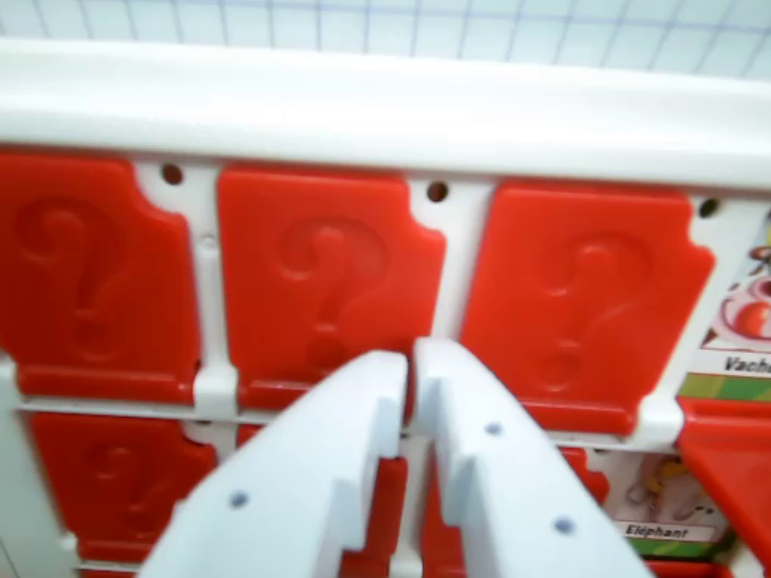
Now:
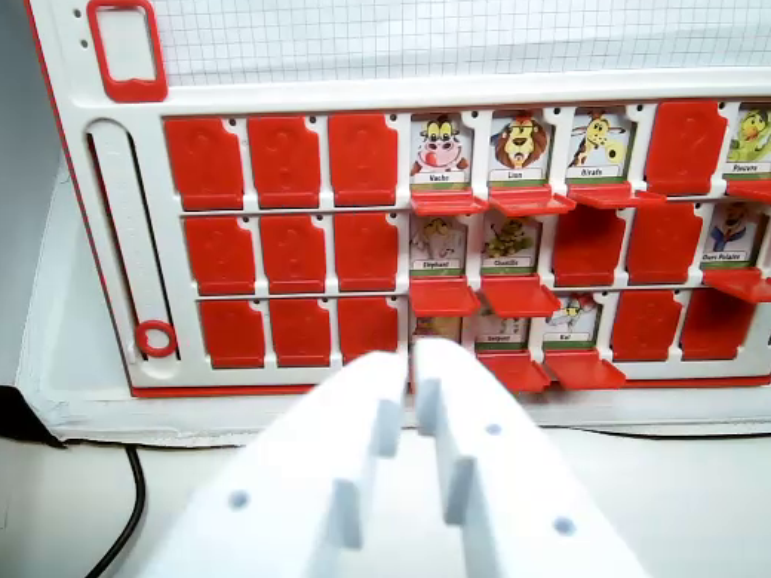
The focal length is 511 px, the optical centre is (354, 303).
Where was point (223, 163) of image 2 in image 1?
[138, 294]
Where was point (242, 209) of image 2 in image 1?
[192, 408]
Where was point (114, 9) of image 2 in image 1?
out of view
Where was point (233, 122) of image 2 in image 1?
[174, 175]
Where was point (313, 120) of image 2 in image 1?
[439, 195]
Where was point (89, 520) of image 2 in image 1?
out of view
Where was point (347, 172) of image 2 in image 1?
[519, 355]
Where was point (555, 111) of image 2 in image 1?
out of view
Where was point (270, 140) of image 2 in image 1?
[291, 247]
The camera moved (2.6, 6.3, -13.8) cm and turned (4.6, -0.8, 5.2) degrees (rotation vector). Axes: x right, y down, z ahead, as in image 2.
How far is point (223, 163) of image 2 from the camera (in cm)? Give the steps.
Same point in image 1: (138, 294)
Lens distortion: small
Without the rotation = (138, 294) rotated by (-4.6, 0.8, -5.2) degrees = (148, 354)
Disparity in y = 354 - 163 = 191 px
Pixels from centre = 354 - 303 = 51 px
Depth = (focal length * move down - pixels from centre * move ahead) / disparity = (511 * 6.3 - 51 * (-13.8)) / 191 = (3219.3 - (-703.8)) / 191 = 3923.1 / 191 = 20.5 cm
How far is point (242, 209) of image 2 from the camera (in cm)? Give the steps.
Same point in image 1: (192, 408)
Lens distortion: small
Without the rotation = (192, 408) rotated by (-4.6, 0.8, -5.2) degrees = (209, 465)
Disparity in y = 465 - 209 = 256 px
Pixels from centre = 465 - 303 = 162 px
Depth = (focal length * move down - pixels from centre * move ahead) / disparity = (511 * 6.3 - 162 * (-13.8)) / 256 = (3219.3 - (-2235.6)) / 256 = 5454.9 / 256 = 21.3 cm
